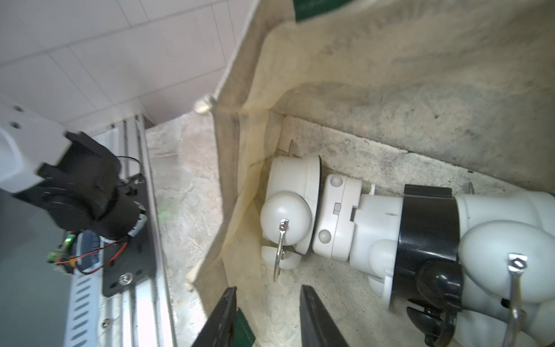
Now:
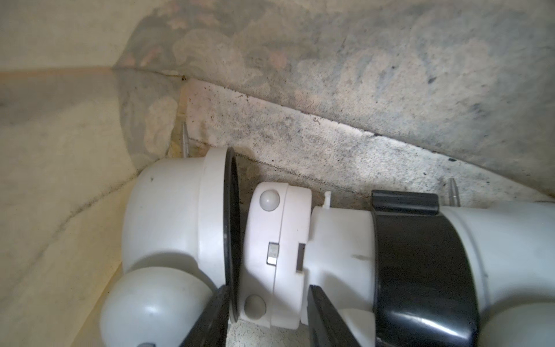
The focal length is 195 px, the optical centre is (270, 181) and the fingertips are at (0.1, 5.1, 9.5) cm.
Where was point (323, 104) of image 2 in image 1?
[371, 131]
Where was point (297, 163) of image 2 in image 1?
[351, 169]
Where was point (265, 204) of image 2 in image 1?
[334, 182]
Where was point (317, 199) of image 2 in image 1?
[365, 190]
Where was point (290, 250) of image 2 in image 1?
[347, 208]
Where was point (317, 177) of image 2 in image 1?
[365, 179]
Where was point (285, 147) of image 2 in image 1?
[343, 158]
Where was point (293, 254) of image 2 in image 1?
[349, 211]
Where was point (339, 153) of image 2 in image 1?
[382, 163]
